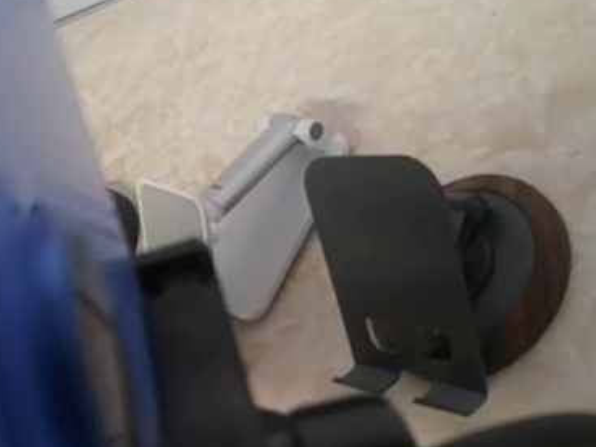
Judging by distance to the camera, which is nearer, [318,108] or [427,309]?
[427,309]

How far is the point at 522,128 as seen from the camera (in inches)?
14.37

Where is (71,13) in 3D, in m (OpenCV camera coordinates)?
(-0.236, -0.222, 0.834)

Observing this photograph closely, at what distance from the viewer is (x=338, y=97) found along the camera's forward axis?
45.9cm

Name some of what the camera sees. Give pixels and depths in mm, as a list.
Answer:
- white holder [256, 221]: 456 mm

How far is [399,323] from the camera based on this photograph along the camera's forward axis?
0.323m

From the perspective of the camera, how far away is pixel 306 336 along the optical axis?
15.46 inches

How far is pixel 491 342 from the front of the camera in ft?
1.041

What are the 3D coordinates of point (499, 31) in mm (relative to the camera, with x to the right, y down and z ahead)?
(100, -95, 401)

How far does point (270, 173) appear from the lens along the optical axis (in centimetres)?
45.9

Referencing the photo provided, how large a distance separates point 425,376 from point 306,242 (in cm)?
11.9

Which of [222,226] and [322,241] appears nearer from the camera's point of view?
[322,241]

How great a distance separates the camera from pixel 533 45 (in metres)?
0.383

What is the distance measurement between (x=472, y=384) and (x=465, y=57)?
178 mm

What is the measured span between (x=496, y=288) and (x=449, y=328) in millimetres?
33

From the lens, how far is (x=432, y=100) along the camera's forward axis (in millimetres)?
411

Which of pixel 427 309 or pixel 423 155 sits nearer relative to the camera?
pixel 427 309

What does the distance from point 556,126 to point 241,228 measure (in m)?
0.186
